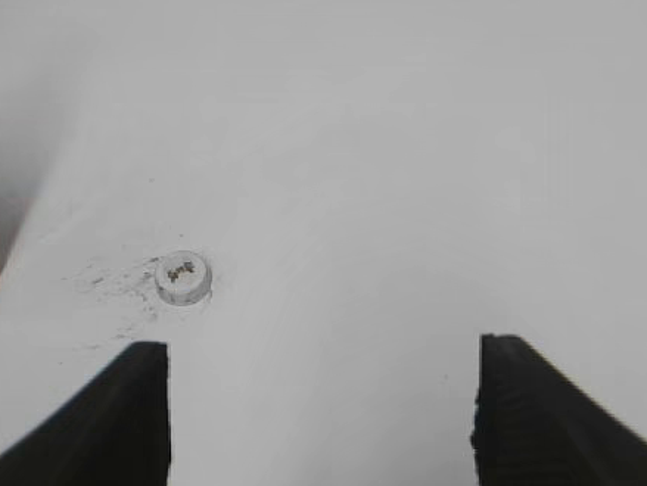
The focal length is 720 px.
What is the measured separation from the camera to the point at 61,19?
538mm

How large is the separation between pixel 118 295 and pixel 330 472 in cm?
15.3

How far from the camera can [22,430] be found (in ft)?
1.175

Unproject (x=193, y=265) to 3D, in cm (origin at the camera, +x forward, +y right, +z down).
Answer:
(40.4, -7.2, 1.3)

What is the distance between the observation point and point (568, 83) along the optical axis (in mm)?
512

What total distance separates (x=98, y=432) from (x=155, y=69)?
45.5cm

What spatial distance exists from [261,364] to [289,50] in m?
0.250

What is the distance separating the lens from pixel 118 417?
9.3 cm

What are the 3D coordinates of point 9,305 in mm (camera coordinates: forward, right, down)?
(398, -170, 34)

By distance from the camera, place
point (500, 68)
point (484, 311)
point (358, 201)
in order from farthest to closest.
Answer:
point (500, 68) > point (358, 201) > point (484, 311)

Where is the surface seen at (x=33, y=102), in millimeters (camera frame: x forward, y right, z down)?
(489, -194, -94)

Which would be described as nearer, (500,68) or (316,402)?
(316,402)

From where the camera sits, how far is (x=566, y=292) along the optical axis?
0.411 metres

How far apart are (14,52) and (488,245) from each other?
0.356 meters

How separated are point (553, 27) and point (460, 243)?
22.2 centimetres

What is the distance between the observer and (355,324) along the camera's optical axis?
39.6 cm

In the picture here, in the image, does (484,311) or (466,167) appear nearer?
(484,311)

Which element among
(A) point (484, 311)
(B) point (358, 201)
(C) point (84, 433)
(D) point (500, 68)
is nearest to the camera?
(C) point (84, 433)

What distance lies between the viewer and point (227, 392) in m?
0.371

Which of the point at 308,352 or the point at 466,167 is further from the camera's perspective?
the point at 466,167

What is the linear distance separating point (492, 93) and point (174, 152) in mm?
222

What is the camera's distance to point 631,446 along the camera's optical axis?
0.084 meters

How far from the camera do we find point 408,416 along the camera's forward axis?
1.202 ft
